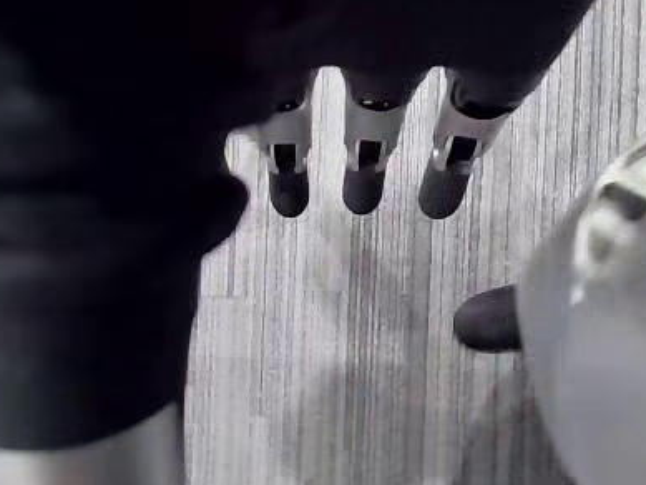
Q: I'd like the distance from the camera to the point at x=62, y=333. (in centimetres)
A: 8.6 cm
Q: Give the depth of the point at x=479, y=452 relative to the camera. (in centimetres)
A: 57.2 cm
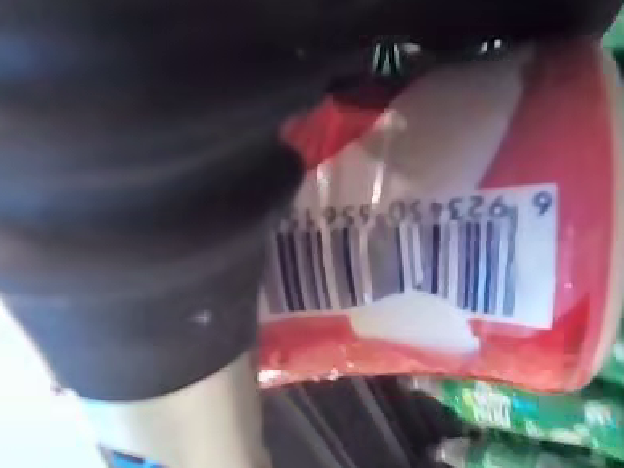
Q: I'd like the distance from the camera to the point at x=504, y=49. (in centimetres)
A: 8.6 cm
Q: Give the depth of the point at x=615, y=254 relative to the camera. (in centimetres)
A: 6.9 cm
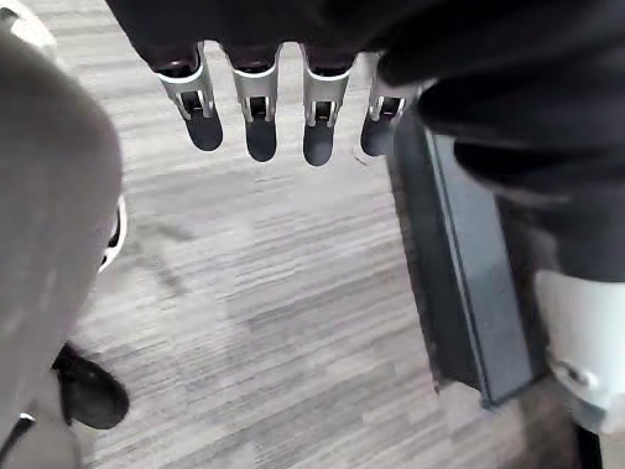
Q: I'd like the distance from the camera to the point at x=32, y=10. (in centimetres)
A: 53.2 cm
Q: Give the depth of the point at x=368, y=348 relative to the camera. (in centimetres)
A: 71.9 cm
